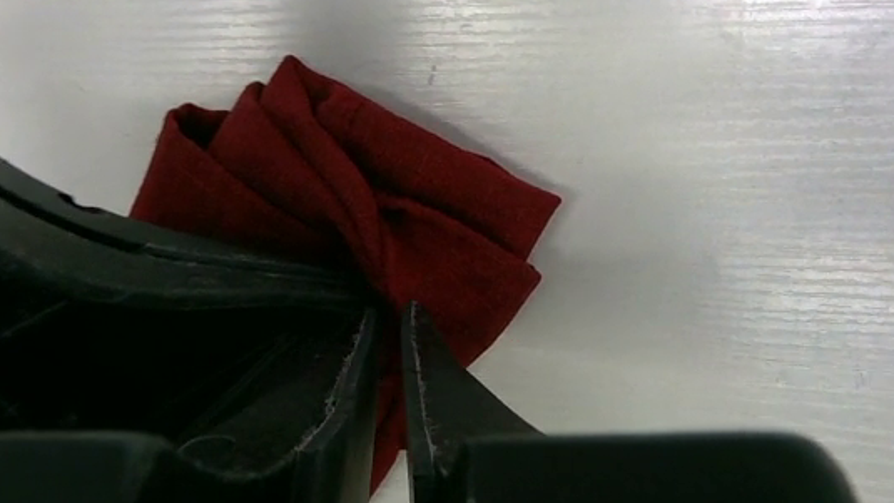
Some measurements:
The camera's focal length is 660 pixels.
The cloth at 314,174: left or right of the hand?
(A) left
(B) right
A
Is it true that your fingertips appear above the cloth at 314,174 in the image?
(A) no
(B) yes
A
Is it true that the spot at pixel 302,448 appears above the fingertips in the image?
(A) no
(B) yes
A
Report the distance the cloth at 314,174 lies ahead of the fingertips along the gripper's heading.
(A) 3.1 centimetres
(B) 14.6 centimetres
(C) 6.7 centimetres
A
